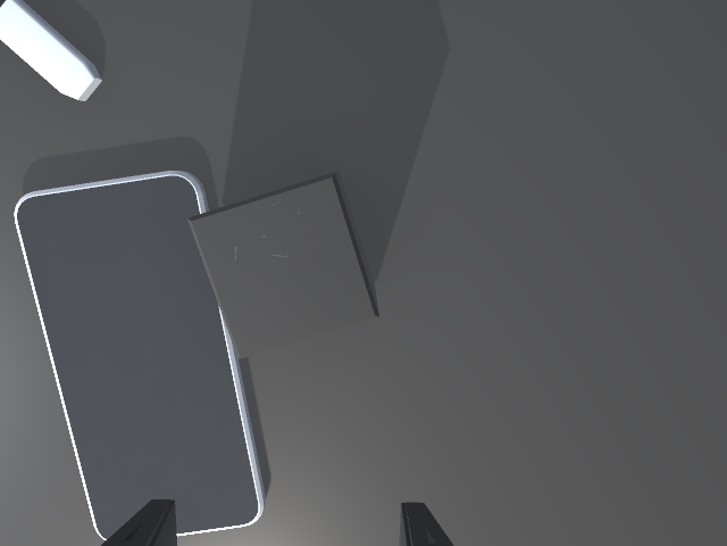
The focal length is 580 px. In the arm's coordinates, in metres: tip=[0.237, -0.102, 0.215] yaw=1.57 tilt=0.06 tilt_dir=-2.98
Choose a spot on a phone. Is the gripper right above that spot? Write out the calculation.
Phone: pixel (141, 352)
Spot straight below the gripper: (326, 326)
Gap right in the picture ≈ -0.076 m
Gap up in the picture ≈ -0.010 m
Picture right, in the arm's axes = (cos(yaw), sin(yaw)) = (cos(1.57), sin(1.57)) = (0.001, 1.000)
Picture up, in the arm's axes = (-sin(yaw), cos(yaw)) = (-1.000, 0.001)
Move = gap right × picture right + gap up × picture up = -0.076 × (0.001, 1.000) + (-0.010) × (-1.000, 0.001) = (0.010, -0.076) m
Goal = tip + move = (0.237, -0.102) + (0.010, -0.076) = (0.247, -0.178) m
Length of the move = √(0.010² + (-0.076)²) = 0.077 m
Lined up (within 0.02 m)? 0.077 ≥ 0.02, so no
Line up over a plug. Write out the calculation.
Plug: pixel (47, 50)
Spot straight below the gripper: (326, 326)
Gap right in the picture ≈ -0.105 m
Gap up in the picture ≈ 0.107 m
Picture right, in the arm's axes = (cos(yaw), sin(yaw)) = (cos(1.57), sin(1.57)) = (0.001, 1.000)
Picture up, in the arm's axes = (-sin(yaw), cos(yaw)) = (-1.000, 0.001)
Move = gap right × picture right + gap up × picture up = -0.105 × (0.001, 1.000) + 0.107 × (-1.000, 0.001) = (-0.107, -0.105) m
Goal = tip + move = (0.237, -0.102) + (-0.107, -0.105) = (0.130, -0.207) m
Length of the move = √((-0.107)² + (-0.105)²) = 0.150 m
Lined up already (within 0.02 m)? 0.150 ≥ 0.02, so no
